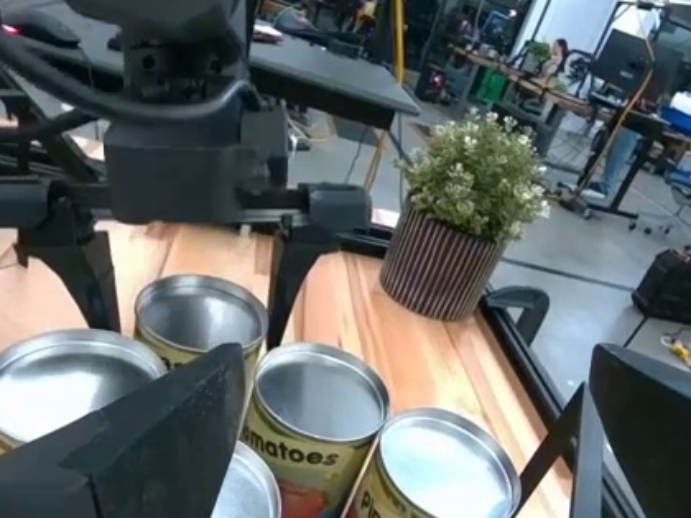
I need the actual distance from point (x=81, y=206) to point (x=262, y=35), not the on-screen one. 984 mm
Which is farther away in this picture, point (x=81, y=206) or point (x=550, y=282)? Point (x=550, y=282)
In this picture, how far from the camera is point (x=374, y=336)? 557 mm
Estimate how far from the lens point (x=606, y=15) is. 4316 mm
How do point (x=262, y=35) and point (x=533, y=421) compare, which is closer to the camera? Point (x=533, y=421)
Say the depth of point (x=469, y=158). 546 mm
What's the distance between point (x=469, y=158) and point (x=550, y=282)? 2591 mm
